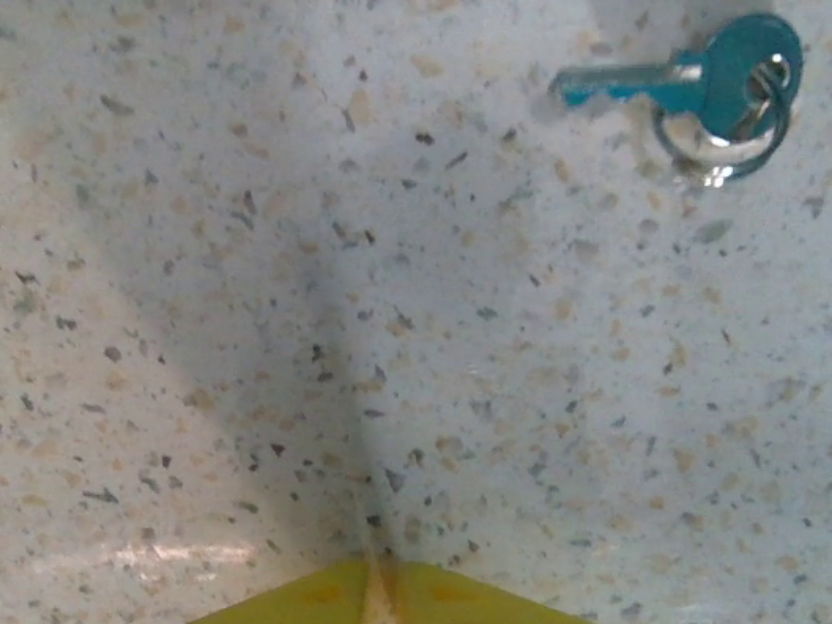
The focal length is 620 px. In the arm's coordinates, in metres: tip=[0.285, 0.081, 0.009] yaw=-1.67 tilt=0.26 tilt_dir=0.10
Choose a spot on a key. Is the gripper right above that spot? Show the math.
Key: pixel (686, 79)
Spot straight below the gripper: (382, 587)
Gap right in the picture ~ 0.037 m
Gap up in the picture ~ 0.071 m
Picture right, in the arm's axes = (cos(yaw), sin(yaw)) = (cos(-1.67), sin(-1.67)) = (-0.099, -0.995)
Picture up, in the arm's axes = (-sin(yaw), cos(yaw)) = (0.995, -0.099)
Move = gap right * picture right + gap up * picture up = 0.037 * (-0.099, -0.995) + 0.071 * (0.995, -0.099) = (0.067, -0.044) m
New position = tip + move = (0.285, 0.081) + (0.067, -0.044) = (0.352, 0.037) m
Distance to move = sqrt(0.067**2 + (-0.044)**2) = 0.080 m
Lined up (within 0.02 m)? 0.080 >= 0.02, so no
